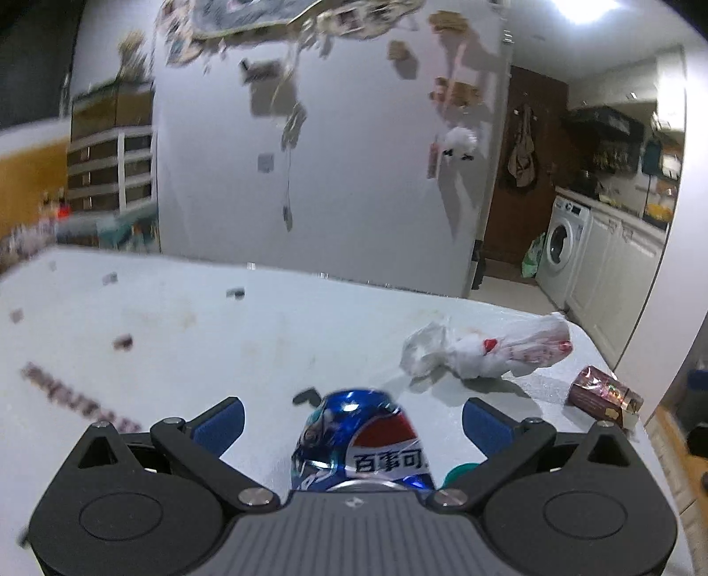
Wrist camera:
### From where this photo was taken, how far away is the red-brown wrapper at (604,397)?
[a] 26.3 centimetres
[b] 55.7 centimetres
a

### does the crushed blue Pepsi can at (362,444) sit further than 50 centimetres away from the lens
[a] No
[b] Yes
a

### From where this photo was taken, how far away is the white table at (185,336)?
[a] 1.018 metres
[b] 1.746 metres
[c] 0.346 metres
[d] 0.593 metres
c

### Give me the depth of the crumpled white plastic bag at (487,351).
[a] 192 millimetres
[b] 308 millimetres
b

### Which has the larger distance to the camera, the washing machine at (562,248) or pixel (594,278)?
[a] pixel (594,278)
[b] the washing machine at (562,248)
b

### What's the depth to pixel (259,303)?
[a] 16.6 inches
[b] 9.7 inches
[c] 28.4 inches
a

